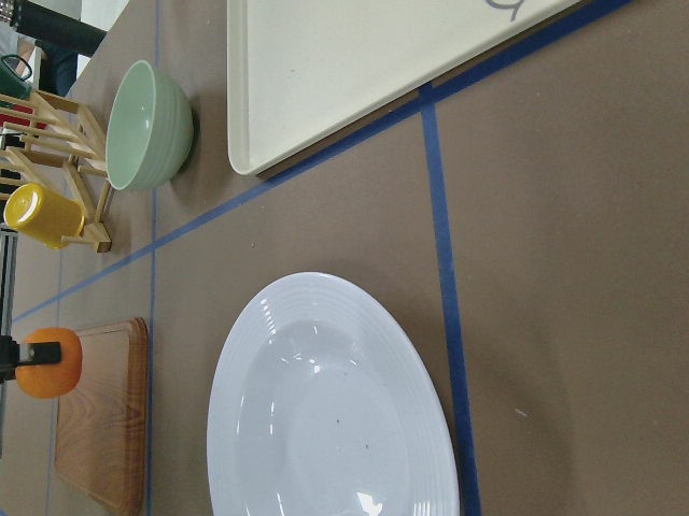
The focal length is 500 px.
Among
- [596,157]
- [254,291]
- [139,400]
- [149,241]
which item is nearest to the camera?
[596,157]

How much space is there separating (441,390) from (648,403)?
10.0 centimetres

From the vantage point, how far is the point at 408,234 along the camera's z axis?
296 mm

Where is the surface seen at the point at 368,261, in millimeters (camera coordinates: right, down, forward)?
(15, 4, 318)

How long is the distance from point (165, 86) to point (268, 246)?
0.675ft

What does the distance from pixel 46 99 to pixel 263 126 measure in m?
0.58

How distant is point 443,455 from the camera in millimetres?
222

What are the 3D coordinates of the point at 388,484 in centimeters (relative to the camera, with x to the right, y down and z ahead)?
(2.4, 12.8, 27.7)

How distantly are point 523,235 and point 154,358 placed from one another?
0.44 meters

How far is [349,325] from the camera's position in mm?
279

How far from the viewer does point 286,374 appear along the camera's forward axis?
13.45 inches

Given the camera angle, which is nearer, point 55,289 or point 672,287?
point 672,287

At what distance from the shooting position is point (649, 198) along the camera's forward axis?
0.668ft

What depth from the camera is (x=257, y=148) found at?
0.42 meters

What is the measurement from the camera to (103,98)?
2.537 ft

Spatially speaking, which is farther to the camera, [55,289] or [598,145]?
[55,289]

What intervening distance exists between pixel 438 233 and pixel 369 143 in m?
0.09

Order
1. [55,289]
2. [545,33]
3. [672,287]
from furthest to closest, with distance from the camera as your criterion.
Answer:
[55,289] → [545,33] → [672,287]

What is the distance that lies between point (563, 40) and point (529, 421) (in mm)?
182

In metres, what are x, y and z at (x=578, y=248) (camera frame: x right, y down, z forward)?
(0.105, -0.003, 0.222)

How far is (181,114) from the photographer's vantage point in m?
0.49

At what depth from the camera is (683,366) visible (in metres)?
0.19

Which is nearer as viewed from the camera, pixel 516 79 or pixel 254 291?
pixel 516 79
